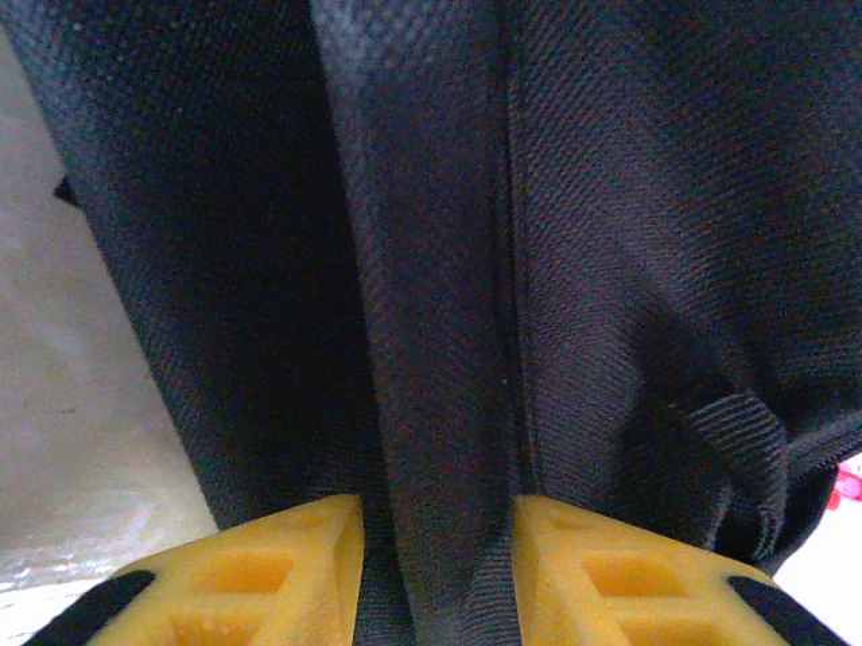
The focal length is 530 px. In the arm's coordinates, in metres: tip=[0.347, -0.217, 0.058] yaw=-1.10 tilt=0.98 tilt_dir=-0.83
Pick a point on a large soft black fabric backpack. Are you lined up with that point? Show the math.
Large soft black fabric backpack: pixel (450, 256)
Spot straight below the gripper: (437, 487)
Error right in the image ≈ -0.010 m, ignoring height (the point only appears right of the landing spot because of the viewpoint)
Error up in the image ≈ 0.044 m
Image right, in the arm's axes = (cos(yaw), sin(yaw)) = (cos(-1.10), sin(-1.10)) = (0.454, -0.891)
Image up, in the arm's axes = (-sin(yaw), cos(yaw)) = (0.891, 0.454)
Move = error right · image right + error up · image up = -0.010 · (0.454, -0.891) + 0.044 · (0.891, 0.454) = (0.035, 0.029) m
New position = tip + move = (0.347, -0.217) + (0.035, 0.029) = (0.382, -0.188) m
Length of the move = √(0.035² + 0.029²) = 0.045 m
Lined up (within 0.02 m)? 0.045 ≥ 0.02, so no
